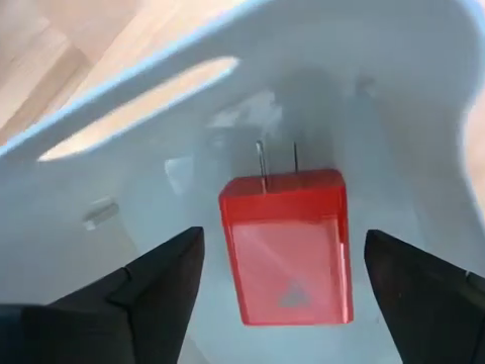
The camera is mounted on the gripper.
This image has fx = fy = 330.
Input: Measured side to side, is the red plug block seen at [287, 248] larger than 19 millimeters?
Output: Yes
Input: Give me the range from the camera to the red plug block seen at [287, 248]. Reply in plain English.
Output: The red plug block seen at [287, 248] sits about 116 millimeters away.
